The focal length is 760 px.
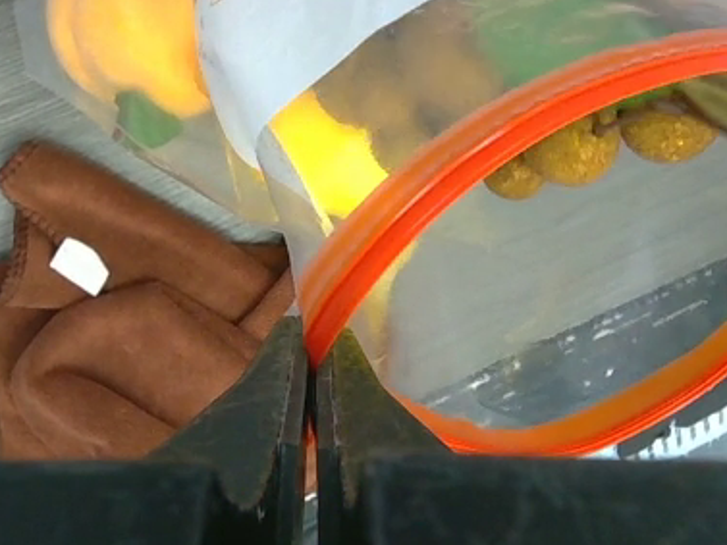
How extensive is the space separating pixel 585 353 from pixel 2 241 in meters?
0.333

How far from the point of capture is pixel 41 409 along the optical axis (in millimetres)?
331

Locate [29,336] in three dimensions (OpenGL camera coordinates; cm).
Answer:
(-15.3, -2.9, -34.0)

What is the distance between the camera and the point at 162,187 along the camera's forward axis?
1.132ft

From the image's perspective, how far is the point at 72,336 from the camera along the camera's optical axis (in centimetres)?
33.0

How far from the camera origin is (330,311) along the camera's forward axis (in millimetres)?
116

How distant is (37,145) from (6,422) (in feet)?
0.453

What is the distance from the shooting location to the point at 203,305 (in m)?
0.353

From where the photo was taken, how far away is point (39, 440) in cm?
36.1

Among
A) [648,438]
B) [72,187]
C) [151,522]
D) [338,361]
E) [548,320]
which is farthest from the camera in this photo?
[648,438]

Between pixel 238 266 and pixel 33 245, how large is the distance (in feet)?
0.300

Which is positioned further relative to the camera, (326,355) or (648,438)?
(648,438)

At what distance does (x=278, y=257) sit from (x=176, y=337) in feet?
0.205

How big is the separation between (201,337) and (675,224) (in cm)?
28.9

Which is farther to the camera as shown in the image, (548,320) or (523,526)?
(548,320)

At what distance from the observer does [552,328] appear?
0.454 metres

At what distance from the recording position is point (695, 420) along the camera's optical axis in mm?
518

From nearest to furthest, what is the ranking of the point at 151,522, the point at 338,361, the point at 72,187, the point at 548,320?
1. the point at 151,522
2. the point at 338,361
3. the point at 72,187
4. the point at 548,320

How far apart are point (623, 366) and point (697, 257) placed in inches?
3.17

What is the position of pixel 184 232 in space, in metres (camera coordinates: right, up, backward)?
(-0.083, 0.019, -0.344)

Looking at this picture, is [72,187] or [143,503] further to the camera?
[72,187]

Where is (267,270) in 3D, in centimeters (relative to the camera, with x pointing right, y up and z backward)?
(-4.6, 0.1, -36.0)

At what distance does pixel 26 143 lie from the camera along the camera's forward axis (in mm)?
316
